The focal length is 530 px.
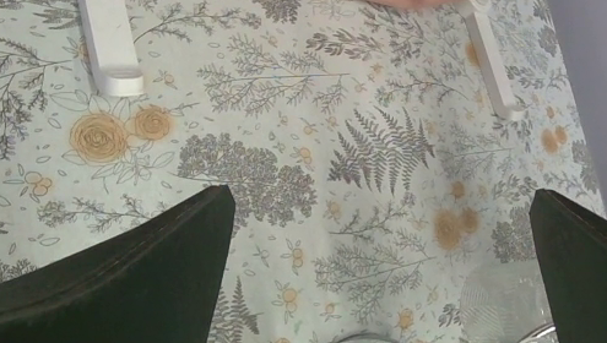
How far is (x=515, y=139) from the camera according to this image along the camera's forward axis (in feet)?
2.313

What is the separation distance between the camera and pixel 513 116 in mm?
681

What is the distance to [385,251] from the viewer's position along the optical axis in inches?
21.17

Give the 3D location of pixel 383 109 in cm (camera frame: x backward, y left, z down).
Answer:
(-58.6, -9.1, -7.0)

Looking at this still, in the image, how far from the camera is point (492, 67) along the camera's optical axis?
690 millimetres

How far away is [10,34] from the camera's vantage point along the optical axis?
0.411m

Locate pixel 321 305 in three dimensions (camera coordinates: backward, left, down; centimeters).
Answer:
(-48.6, -1.9, 12.0)

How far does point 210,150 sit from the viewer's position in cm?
46.8

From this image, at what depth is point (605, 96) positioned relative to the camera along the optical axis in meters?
0.850

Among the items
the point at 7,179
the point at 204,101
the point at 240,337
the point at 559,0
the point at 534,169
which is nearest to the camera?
the point at 7,179

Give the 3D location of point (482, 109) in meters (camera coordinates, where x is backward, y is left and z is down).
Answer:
(-0.683, -0.243, -0.083)

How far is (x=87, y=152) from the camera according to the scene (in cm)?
41.9

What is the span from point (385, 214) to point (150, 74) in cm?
26.3

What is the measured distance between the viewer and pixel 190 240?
123mm

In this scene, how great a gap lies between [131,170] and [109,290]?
0.355 metres

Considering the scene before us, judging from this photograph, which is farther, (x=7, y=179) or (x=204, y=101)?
(x=204, y=101)

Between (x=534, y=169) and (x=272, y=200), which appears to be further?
(x=534, y=169)

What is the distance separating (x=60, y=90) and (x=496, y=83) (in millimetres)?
519

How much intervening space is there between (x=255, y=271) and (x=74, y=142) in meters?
0.172

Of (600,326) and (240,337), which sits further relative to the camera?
(240,337)

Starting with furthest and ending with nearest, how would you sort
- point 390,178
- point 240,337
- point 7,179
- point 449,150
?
point 449,150, point 390,178, point 240,337, point 7,179

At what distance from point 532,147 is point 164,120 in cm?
52.0

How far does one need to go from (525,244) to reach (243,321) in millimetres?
398
